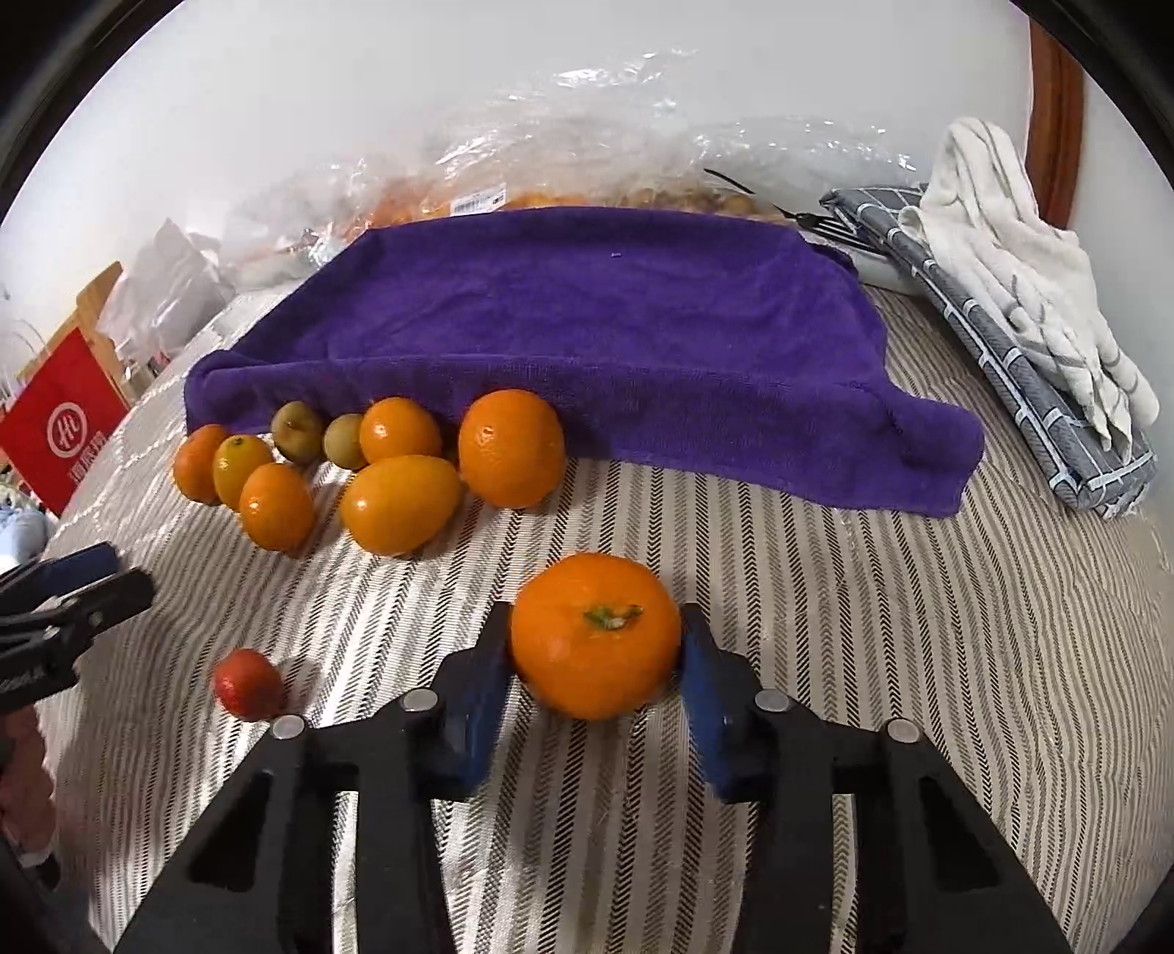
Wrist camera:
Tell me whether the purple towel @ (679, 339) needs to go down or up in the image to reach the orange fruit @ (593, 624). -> down
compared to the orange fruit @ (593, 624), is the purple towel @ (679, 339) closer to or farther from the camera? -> farther
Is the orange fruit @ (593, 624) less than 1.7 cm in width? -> no
